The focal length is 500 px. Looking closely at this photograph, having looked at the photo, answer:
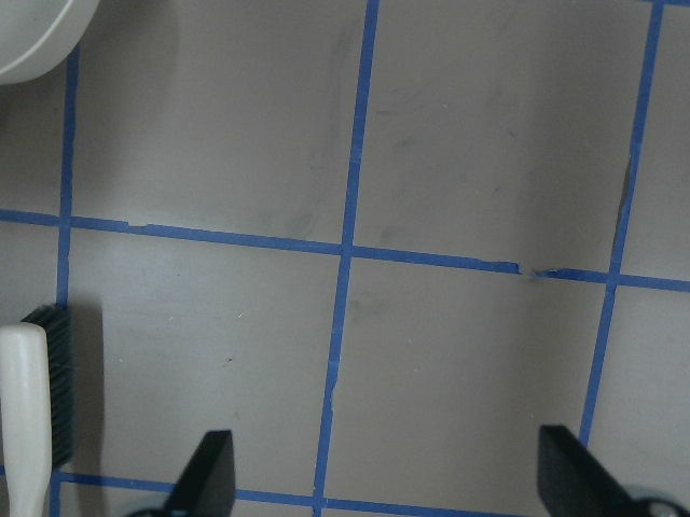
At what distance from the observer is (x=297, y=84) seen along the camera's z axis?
417 millimetres

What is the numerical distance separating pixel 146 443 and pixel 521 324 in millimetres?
358

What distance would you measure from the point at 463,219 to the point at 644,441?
0.272m

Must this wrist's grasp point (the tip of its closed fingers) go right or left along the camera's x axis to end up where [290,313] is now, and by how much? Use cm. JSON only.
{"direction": "left", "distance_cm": 6.2}

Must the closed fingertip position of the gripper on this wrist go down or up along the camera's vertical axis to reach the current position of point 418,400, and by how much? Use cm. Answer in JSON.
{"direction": "down", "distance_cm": 7.0}

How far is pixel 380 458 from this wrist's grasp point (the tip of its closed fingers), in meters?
0.329

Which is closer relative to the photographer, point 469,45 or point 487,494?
point 469,45

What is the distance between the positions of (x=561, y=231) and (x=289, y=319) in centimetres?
25.1

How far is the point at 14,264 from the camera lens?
435 millimetres

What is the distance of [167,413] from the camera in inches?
17.91

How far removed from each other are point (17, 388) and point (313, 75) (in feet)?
1.130

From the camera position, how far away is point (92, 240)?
43.3 centimetres

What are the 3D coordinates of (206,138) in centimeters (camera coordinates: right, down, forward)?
(-11.8, -10.3, 42.2)

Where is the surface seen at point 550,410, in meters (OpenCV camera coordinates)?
(0.187, 0.139, 0.459)

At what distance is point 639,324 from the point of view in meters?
0.449

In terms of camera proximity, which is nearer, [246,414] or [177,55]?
[177,55]

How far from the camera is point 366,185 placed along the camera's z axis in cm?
43.0

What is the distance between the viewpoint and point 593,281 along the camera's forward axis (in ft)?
1.454

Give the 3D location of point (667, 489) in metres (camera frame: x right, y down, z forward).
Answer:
(0.305, 0.218, 0.471)

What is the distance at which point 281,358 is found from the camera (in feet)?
1.474

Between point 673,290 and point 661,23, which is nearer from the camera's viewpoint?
point 661,23

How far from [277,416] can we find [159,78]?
311mm

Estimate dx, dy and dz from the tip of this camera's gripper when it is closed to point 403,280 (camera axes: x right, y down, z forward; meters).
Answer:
(0.038, -0.040, 0.281)

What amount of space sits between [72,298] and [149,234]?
91 millimetres

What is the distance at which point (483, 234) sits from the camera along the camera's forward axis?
43.6cm
